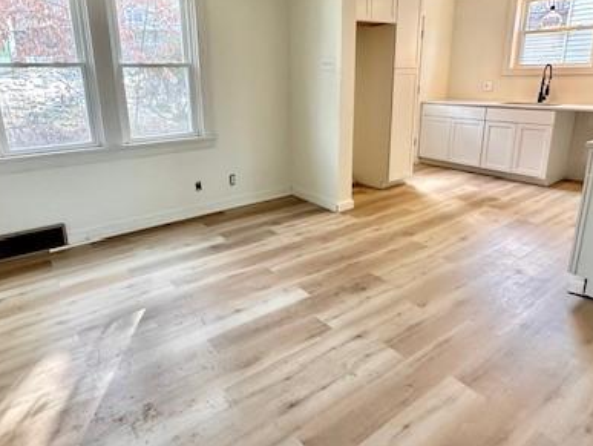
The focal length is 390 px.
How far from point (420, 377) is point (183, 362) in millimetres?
1154

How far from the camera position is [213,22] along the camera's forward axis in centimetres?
348

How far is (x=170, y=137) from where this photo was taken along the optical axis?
3.59m

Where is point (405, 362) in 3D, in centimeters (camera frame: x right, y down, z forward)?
(53, 67, 206)

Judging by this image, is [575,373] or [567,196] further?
[567,196]

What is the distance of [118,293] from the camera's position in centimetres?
263

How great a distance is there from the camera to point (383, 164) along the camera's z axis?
4.80 m

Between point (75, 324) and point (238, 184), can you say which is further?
point (238, 184)

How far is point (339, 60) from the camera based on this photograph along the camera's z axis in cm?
360

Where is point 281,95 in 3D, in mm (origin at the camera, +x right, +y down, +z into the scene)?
(-178, -1419, 4171)

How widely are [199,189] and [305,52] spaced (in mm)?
1780

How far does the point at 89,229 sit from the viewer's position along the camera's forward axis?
11.0 feet

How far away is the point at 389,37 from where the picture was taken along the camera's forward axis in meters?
4.28

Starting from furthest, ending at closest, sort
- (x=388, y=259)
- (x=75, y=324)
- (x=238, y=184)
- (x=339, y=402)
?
(x=238, y=184), (x=388, y=259), (x=75, y=324), (x=339, y=402)

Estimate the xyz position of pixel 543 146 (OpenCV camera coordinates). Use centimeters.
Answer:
(291, -94, 470)

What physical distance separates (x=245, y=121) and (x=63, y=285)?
7.37 feet

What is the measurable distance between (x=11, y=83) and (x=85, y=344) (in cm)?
201

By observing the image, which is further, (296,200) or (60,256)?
(296,200)

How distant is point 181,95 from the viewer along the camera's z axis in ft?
11.6

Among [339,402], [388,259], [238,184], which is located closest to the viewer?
[339,402]

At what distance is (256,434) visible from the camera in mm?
1666

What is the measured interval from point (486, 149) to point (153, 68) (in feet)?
13.9

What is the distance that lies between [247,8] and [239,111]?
1007 millimetres
